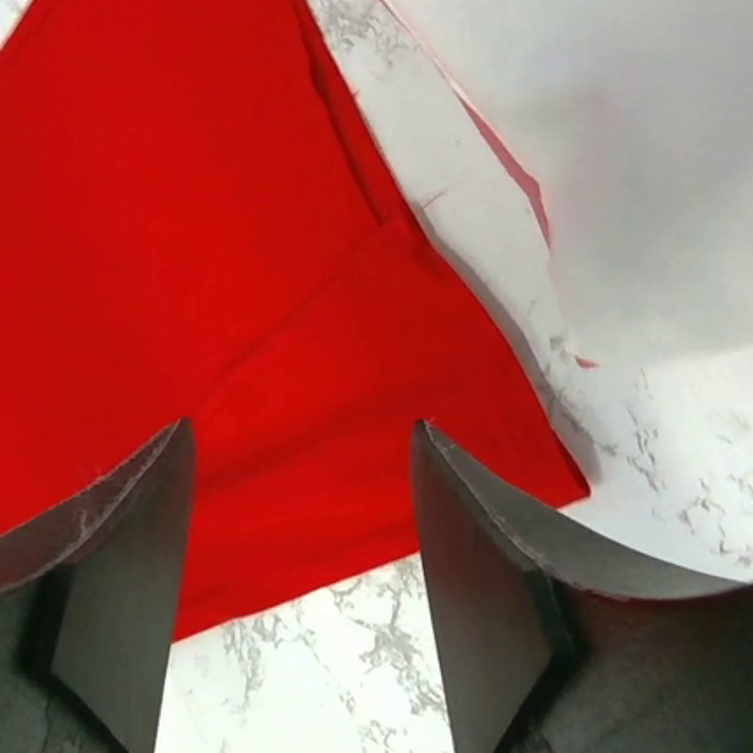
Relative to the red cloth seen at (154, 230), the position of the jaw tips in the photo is lower.
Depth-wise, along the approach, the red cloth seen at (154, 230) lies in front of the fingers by 0.192 m.
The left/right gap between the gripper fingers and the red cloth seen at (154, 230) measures 0.075 m to the left.
